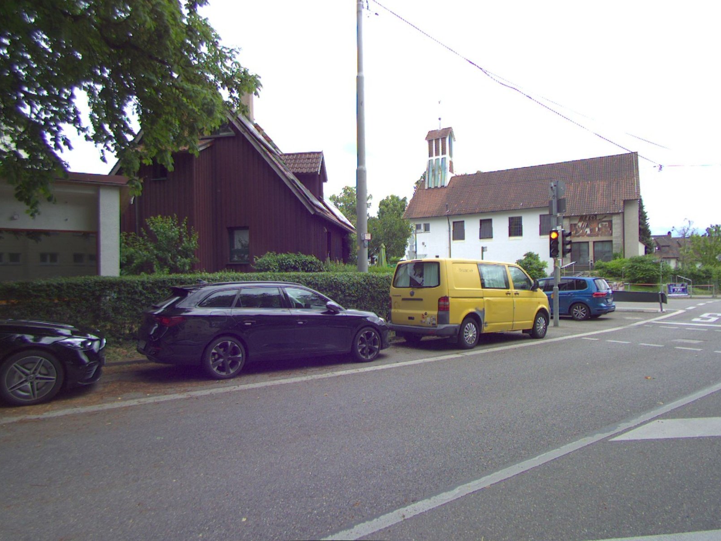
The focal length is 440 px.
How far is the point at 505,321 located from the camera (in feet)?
35.5

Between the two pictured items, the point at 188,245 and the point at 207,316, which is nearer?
the point at 207,316

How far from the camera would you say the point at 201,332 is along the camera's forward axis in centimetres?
637

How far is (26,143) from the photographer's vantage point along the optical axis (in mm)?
7681

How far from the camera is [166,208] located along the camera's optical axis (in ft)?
51.9

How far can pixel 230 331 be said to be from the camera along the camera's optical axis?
6.83 meters

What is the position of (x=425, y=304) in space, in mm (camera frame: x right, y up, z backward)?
(1400, -722, -9705)

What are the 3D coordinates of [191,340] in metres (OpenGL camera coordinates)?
(-2.49, -0.99, -6.42)

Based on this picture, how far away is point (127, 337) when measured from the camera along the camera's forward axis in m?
8.32

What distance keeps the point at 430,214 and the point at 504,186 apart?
9.18 meters

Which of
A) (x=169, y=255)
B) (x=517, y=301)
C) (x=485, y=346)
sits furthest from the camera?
(x=169, y=255)

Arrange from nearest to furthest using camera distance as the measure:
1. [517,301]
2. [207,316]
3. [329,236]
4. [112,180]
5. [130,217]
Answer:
[207,316]
[517,301]
[112,180]
[130,217]
[329,236]

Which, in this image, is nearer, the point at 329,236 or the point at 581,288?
the point at 581,288

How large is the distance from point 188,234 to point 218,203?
76.4 inches

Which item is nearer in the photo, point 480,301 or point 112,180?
point 480,301

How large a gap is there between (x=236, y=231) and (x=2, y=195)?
9.81m

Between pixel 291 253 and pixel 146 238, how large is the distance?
5164 millimetres

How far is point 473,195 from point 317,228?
40.5 metres

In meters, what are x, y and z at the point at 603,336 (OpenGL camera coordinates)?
(6.04, -1.58, -11.35)

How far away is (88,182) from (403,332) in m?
9.56

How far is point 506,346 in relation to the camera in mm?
9690

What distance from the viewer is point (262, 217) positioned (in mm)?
16696

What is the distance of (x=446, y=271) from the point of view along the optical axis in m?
9.63
